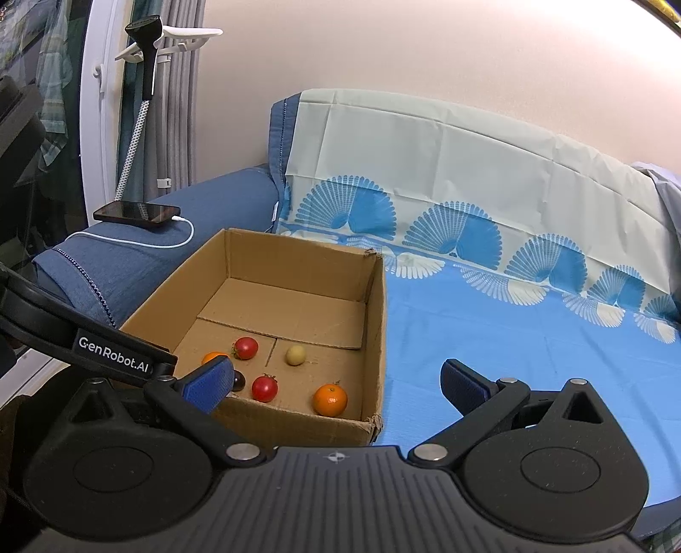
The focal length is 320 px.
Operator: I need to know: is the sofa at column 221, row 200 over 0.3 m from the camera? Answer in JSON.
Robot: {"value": true}
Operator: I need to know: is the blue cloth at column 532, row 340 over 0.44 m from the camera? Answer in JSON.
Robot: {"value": true}
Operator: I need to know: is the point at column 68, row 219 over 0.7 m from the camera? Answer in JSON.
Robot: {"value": true}
